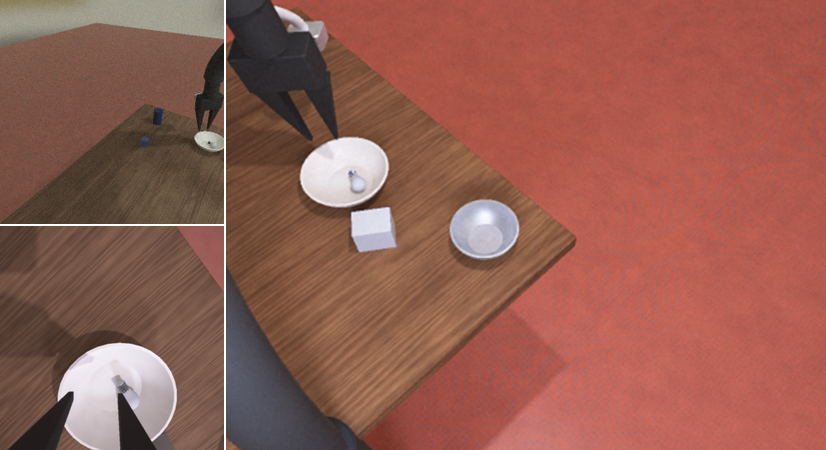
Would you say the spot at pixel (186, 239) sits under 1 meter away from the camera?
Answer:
Yes
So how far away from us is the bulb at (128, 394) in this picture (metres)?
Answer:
Around 0.177 meters
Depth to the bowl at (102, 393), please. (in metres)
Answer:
Around 0.193 meters
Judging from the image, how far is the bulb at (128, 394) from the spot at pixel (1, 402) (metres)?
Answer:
Around 0.158 meters
